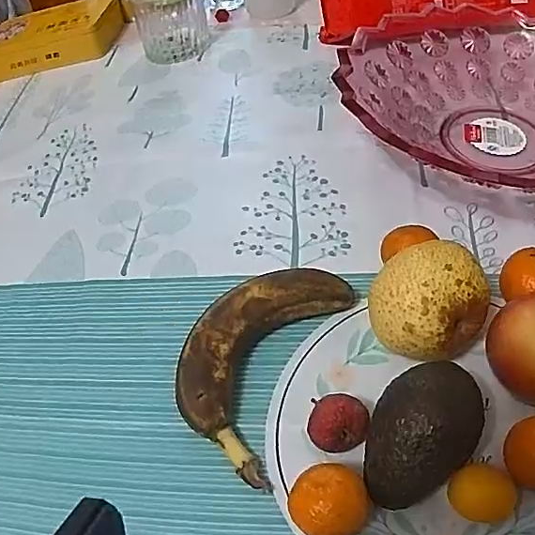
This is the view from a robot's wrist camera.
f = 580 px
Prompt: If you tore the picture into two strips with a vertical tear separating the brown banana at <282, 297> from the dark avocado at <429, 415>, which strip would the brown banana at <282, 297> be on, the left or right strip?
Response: left

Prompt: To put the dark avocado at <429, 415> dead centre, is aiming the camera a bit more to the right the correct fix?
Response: yes

